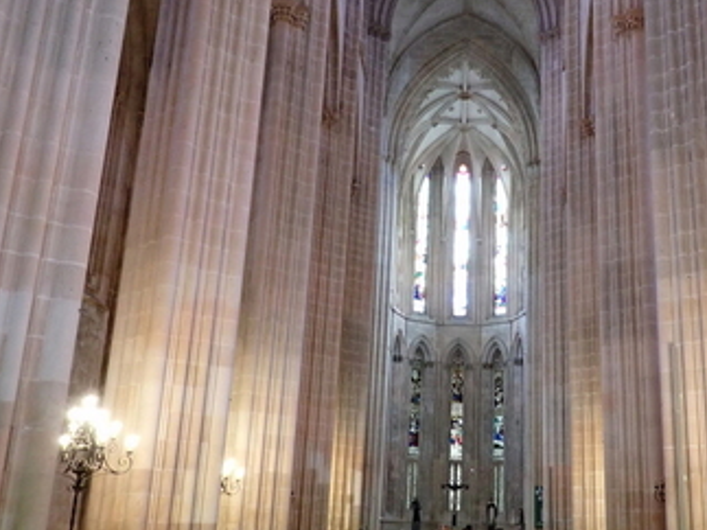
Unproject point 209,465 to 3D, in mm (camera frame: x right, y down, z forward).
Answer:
(-1902, 2666, 13513)

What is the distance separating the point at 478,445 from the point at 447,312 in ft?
23.0

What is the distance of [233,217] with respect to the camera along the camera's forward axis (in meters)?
14.3

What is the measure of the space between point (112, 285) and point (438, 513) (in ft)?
81.5

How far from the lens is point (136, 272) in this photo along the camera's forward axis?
44.6 feet

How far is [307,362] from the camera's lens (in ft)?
80.3

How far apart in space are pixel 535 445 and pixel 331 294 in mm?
13280

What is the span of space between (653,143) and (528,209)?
93.9ft

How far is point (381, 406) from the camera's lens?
4172 centimetres

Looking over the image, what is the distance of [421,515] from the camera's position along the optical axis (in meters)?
46.7

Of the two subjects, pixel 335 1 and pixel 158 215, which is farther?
pixel 335 1

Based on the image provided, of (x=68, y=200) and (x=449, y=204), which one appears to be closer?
(x=68, y=200)

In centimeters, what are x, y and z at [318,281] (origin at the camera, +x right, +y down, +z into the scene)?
(-89, 41, 2587)

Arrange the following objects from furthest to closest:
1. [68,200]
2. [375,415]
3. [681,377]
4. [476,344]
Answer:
1. [476,344]
2. [375,415]
3. [681,377]
4. [68,200]

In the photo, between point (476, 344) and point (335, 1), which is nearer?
point (335, 1)

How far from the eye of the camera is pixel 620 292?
63.5 ft

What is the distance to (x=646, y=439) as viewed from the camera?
17046mm

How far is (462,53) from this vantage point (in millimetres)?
40809

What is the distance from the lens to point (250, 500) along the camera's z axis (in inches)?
682

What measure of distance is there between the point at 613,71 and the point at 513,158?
28.6 m

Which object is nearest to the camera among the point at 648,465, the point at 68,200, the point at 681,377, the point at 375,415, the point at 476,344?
the point at 68,200

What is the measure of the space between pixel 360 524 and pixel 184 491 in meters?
21.3

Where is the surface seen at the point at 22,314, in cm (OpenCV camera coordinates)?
(-265, 38, 823)
